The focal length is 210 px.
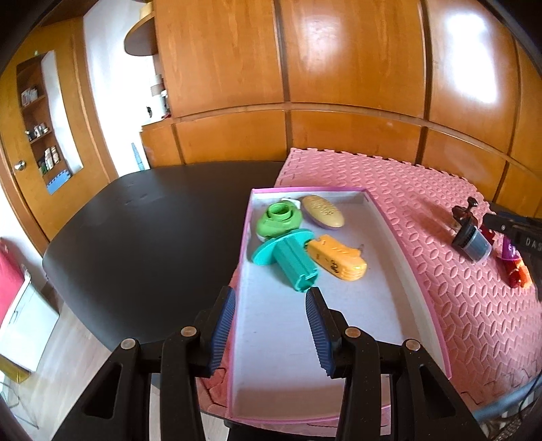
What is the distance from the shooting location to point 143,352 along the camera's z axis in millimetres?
63

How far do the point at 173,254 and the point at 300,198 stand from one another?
0.739 feet

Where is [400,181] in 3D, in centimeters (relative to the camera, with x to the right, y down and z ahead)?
(29.9, -12.7, 39.5)

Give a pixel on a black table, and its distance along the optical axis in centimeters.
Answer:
(152, 217), 42.0 centimeters

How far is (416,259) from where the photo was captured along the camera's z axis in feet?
0.78

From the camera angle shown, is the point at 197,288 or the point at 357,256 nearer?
the point at 357,256

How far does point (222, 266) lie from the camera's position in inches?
11.22

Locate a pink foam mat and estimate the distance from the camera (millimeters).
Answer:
(407, 190), 367 millimeters

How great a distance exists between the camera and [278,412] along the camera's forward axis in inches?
5.02

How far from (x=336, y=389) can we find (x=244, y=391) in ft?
0.26

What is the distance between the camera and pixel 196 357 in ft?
0.21

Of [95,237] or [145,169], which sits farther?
[145,169]

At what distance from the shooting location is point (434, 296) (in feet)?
0.63

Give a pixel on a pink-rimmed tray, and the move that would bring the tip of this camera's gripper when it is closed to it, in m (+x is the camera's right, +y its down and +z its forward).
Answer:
(423, 295), offset (0.161, 0.026, 0.037)

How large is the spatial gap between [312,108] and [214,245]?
434mm

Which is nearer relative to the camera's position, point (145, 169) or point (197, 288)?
point (197, 288)

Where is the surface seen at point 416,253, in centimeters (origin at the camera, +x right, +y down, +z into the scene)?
(21.1, 2.3, 24.6)

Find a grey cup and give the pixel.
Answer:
[473, 239]

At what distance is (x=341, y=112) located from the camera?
0.45m

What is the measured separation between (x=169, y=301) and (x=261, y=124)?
50.8 centimetres

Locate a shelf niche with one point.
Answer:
(37, 119)

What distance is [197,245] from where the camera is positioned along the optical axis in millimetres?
328
